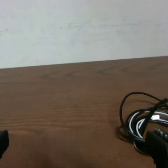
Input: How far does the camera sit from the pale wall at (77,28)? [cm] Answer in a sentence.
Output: Along the camera's viewing axis, the pale wall at (77,28) is 55.8 cm out.
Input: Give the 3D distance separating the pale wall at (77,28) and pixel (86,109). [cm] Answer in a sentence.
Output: The estimated distance from pixel (86,109) to the pale wall at (77,28) is 32.6 cm.
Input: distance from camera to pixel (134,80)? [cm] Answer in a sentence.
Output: Judging by eye, pixel (134,80) is 49.7 cm from the camera.
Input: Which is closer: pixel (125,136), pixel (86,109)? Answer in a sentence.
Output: Of pixel (125,136) and pixel (86,109), the shallower in depth is pixel (125,136).
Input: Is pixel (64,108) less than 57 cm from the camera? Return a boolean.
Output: true
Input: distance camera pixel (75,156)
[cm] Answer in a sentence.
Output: Pixel (75,156) lies at roughly 26.5 cm from the camera.
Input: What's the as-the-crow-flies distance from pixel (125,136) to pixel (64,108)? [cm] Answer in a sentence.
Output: Measured point to point, pixel (125,136) and pixel (64,108) are 15.8 cm apart.
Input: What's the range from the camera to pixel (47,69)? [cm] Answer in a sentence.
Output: Relative to the camera, pixel (47,69) sits at a depth of 57.1 cm.
